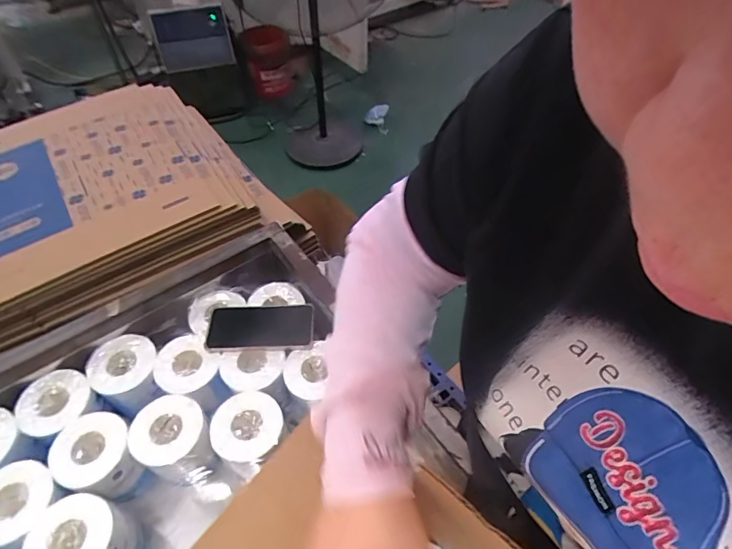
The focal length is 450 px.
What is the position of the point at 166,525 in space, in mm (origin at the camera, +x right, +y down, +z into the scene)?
(-291, 368, 663)

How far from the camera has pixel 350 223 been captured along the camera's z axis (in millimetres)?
1873

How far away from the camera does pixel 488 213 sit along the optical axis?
0.895ft

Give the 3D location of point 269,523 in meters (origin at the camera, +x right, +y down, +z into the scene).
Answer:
(-0.074, 0.190, 0.345)

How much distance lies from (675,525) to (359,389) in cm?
19.6

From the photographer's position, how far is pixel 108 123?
0.975 metres

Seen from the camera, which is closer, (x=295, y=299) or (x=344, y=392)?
(x=344, y=392)

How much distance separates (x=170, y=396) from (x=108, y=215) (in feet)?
1.169

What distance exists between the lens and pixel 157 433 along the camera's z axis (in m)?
0.621

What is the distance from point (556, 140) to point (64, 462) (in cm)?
69.8

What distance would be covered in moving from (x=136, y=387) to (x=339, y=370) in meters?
0.479

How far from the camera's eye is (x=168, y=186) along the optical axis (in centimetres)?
84.4

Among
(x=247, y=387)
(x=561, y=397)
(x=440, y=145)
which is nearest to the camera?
(x=561, y=397)

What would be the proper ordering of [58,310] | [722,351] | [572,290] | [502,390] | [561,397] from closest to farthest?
[722,351] < [572,290] < [561,397] < [502,390] < [58,310]

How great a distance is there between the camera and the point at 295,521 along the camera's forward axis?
349 millimetres

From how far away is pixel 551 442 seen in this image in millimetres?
256

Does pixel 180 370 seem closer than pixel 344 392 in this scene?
No

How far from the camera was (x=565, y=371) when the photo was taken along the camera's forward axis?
256 millimetres

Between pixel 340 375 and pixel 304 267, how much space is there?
43.1 centimetres

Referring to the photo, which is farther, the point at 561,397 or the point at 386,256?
the point at 386,256

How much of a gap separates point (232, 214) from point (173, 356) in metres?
0.277

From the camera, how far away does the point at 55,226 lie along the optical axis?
78.8 cm

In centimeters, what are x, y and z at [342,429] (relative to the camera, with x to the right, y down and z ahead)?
(-1.6, 10.9, 31.9)
